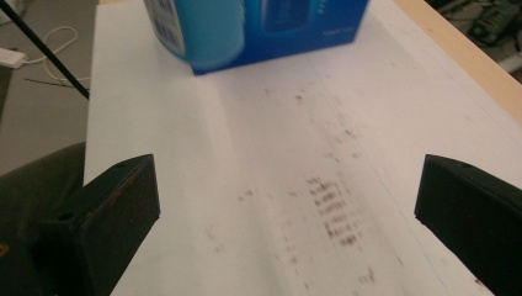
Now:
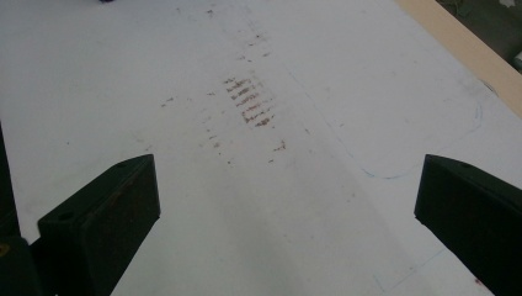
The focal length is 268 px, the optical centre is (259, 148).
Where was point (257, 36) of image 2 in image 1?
[347, 132]
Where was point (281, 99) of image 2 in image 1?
[370, 213]
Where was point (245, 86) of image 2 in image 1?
[331, 191]
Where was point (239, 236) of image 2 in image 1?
out of view
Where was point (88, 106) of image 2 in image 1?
[165, 186]
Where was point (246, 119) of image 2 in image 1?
[330, 232]
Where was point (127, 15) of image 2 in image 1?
[217, 91]
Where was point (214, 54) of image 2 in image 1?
[300, 147]
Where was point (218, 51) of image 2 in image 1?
[304, 143]
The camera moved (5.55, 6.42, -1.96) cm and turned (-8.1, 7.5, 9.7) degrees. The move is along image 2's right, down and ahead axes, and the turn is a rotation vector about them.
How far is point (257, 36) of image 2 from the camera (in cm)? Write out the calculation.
Match in image 1: (347, 132)
Lens distortion: small
Corrected for the turn = (347, 132) rotated by (8.1, -7.5, -9.7) degrees = (304, 83)
Disparity in x = 304 − 257 = 47 px
Pixels from centre = 304 − 259 = 45 px
Depth = (focal length × move right − pixels from centre × move ahead) / disparity = (268 × 5.55 − 45 × (-1.96)) / 47 = (1487.4 − (-88.2)) / 47 = 1575.6 / 47 = 33.5 cm
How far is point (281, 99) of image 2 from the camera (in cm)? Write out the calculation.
Match in image 1: (370, 213)
Lens distortion: small
Corrected for the turn = (370, 213) rotated by (8.1, -7.5, -9.7) degrees = (335, 157)
Disparity in y = 157 − 99 = 58 px
Pixels from centre = 157 − 148 = 9 px
Depth = (focal length × move down − pixels from centre × move ahead) / disparity = (268 × 6.42 − 9 × (-1.96)) / 58 = (1720.56 − (-17.64)) / 58 = 1738.2 / 58 = 30.0 cm
